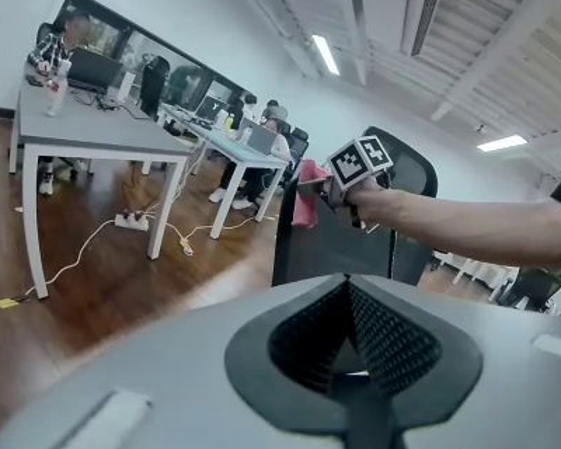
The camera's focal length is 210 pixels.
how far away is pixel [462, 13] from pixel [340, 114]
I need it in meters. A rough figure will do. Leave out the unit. 3.1
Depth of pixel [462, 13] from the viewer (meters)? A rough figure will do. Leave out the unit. 0.9
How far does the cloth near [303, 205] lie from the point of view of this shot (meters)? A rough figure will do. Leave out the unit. 0.4
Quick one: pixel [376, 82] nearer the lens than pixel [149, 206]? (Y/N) N
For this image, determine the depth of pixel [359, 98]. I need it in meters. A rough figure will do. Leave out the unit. 3.7
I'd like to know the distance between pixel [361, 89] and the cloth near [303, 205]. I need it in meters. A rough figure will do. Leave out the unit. 4.5
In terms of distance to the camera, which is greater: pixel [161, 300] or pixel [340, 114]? pixel [340, 114]
